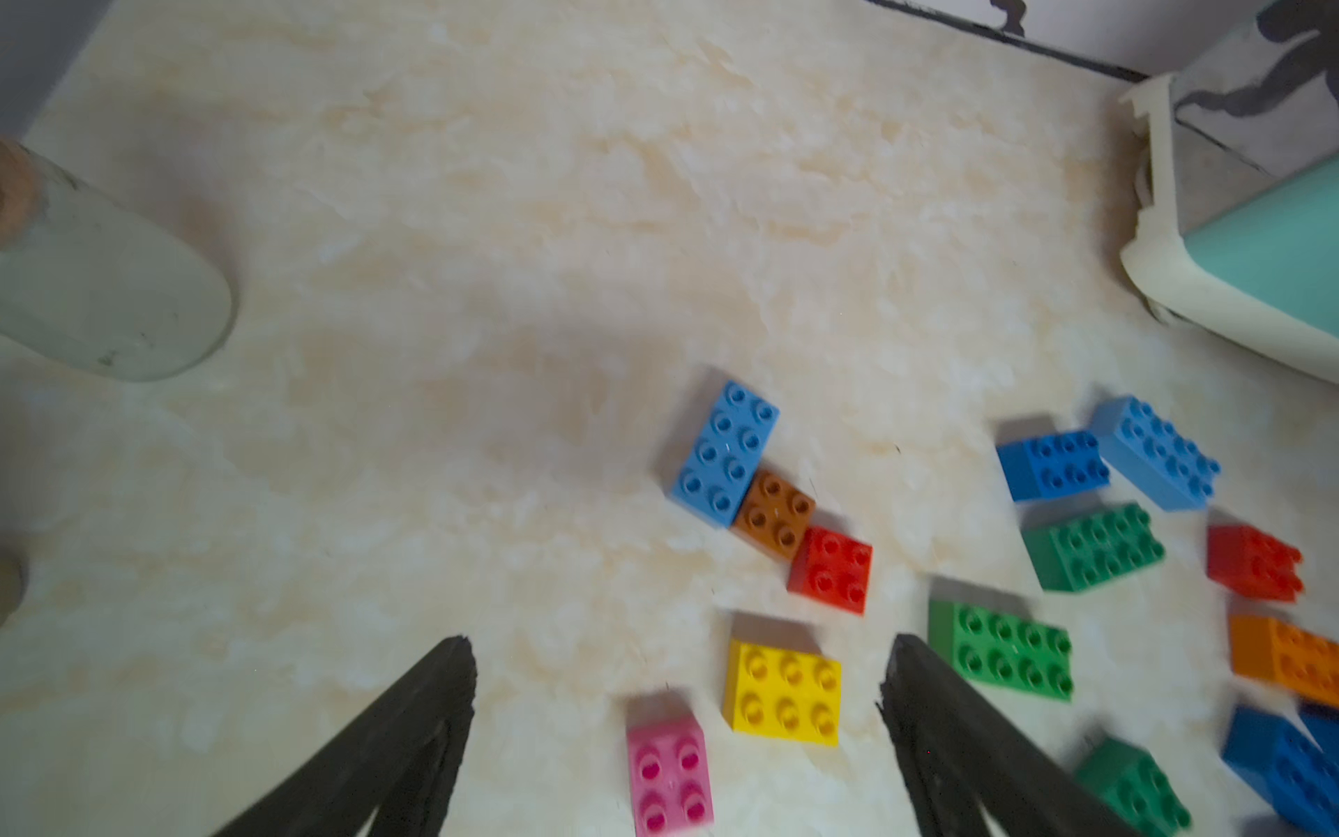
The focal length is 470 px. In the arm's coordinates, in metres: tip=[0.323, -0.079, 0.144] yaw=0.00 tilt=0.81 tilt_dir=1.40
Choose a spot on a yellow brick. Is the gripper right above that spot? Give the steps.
Yellow brick: at (783, 687)
Going straight down, the gripper lands at: (627, 613)
Gap right in the picture ~ 0.066 m
Gap up in the picture ~ -0.027 m
Picture right, in the arm's axes = (cos(yaw), sin(yaw)) = (cos(0.00), sin(0.00)) = (1.000, 0.000)
Picture up, in the arm's axes = (-sin(yaw), cos(yaw)) = (0.000, 1.000)
Move = gap right * picture right + gap up * picture up = 0.066 * (1.000, 0.000) + (-0.027) * (0.000, 1.000) = (0.066, -0.027) m
Target = tip + move = (0.323, -0.079) + (0.066, -0.027) = (0.389, -0.106) m
Distance to move = sqrt(0.066**2 + (-0.027)**2) = 0.071 m
Lined up (within 0.02 m)? 0.071 >= 0.02, so no
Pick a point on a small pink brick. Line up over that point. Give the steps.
Small pink brick: at (667, 748)
Going straight down, the gripper lands at: (627, 613)
Gap right in the picture ~ 0.015 m
Gap up in the picture ~ -0.045 m
Picture right, in the arm's axes = (cos(yaw), sin(yaw)) = (cos(0.00), sin(0.00)) = (1.000, 0.000)
Picture up, in the arm's axes = (-sin(yaw), cos(yaw)) = (0.000, 1.000)
Move = gap right * picture right + gap up * picture up = 0.015 * (1.000, 0.000) + (-0.045) * (0.000, 1.000) = (0.015, -0.045) m
Target = tip + move = (0.323, -0.079) + (0.015, -0.045) = (0.338, -0.124) m
Distance to move = sqrt(0.015**2 + (-0.045)**2) = 0.047 m
Already lined up (within 0.02 m)? 0.047 >= 0.02, so no
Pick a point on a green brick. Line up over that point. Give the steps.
Green brick: at (997, 649)
Going straight down, the gripper lands at: (627, 613)
Gap right in the picture ~ 0.177 m
Gap up in the picture ~ -0.017 m
Picture right, in the arm's axes = (cos(yaw), sin(yaw)) = (cos(0.00), sin(0.00)) = (1.000, 0.000)
Picture up, in the arm's axes = (-sin(yaw), cos(yaw)) = (0.000, 1.000)
Move = gap right * picture right + gap up * picture up = 0.177 * (1.000, 0.000) + (-0.017) * (0.000, 1.000) = (0.177, -0.017) m
Target = tip + move = (0.323, -0.079) + (0.177, -0.017) = (0.500, -0.096) m
Distance to move = sqrt(0.177**2 + (-0.017)**2) = 0.178 m
Already lined up (within 0.02 m)? 0.178 >= 0.02, so no
